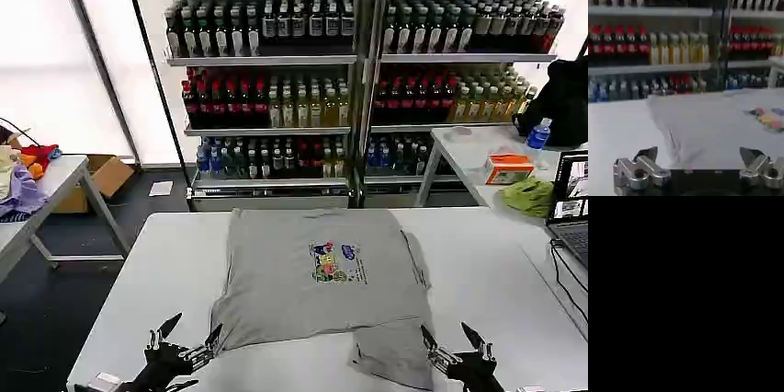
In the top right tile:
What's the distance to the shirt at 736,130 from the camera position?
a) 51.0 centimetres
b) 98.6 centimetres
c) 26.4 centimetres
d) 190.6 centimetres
a)

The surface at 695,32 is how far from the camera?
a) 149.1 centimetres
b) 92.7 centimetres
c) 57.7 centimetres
a)

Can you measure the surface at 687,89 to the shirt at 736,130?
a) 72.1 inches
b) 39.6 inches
b)

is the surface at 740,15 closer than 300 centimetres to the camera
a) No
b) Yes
b)

